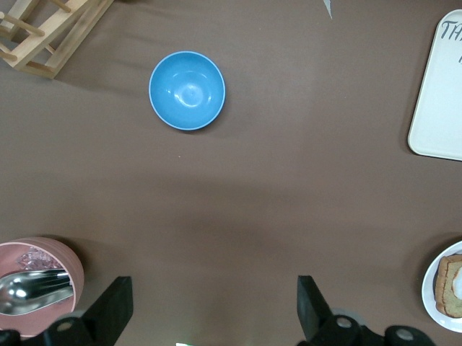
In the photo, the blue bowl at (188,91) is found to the left of the gripper.
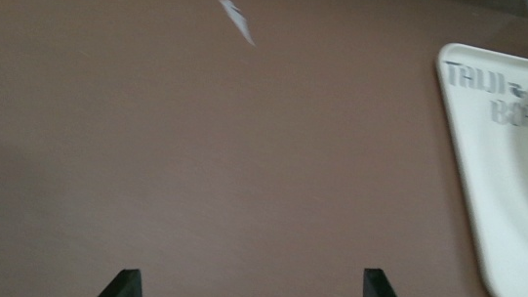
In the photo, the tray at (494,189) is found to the right of the gripper.
